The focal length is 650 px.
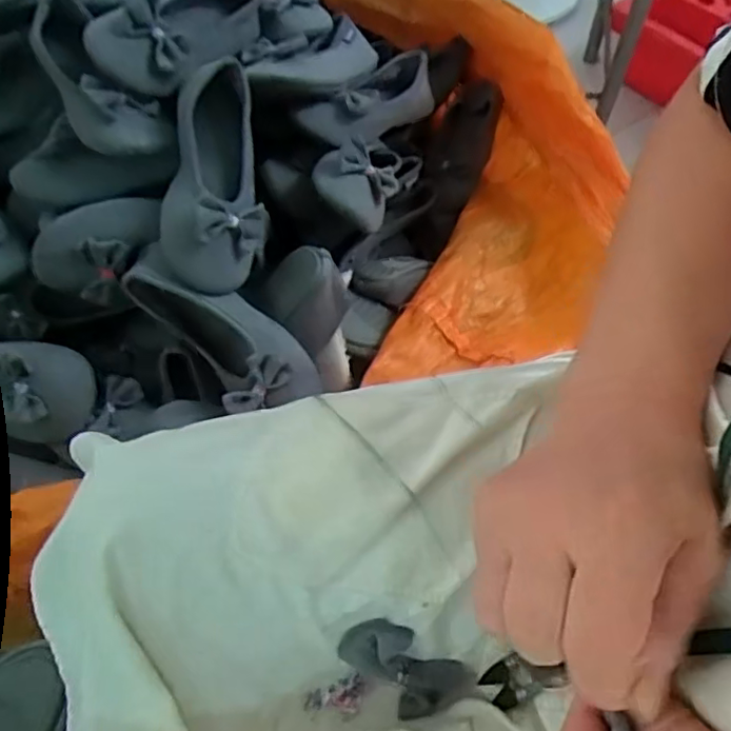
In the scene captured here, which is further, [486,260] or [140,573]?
[486,260]

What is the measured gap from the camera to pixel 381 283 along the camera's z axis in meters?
0.755

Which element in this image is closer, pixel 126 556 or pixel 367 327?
pixel 126 556

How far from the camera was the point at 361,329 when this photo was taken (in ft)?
2.401

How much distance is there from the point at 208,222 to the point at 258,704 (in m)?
0.420

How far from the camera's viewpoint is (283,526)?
1.120 feet

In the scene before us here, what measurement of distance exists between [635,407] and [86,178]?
623 millimetres

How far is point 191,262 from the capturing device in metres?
0.630

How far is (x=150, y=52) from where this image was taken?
66.9cm

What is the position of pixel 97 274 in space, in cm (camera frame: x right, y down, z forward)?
(-27.7, -9.4, 66.9)

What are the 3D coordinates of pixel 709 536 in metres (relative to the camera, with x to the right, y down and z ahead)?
(0.122, 0.061, 0.229)

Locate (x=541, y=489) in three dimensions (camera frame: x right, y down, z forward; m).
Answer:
(0.064, 0.045, 0.236)

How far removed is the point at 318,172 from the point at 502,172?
33.2 centimetres

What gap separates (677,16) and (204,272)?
1050mm

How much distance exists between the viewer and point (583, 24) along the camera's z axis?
139.3cm

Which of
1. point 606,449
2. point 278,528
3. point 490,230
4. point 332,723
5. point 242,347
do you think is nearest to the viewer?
point 606,449

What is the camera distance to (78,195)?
2.288 ft

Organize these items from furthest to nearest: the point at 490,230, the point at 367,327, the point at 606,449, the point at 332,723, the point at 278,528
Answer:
1. the point at 490,230
2. the point at 367,327
3. the point at 332,723
4. the point at 278,528
5. the point at 606,449

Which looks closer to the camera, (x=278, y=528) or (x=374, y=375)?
(x=278, y=528)

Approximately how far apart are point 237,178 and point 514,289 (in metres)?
0.351

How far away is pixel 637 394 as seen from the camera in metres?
0.262

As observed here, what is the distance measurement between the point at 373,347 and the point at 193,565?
0.408 meters

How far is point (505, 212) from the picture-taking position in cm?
85.0
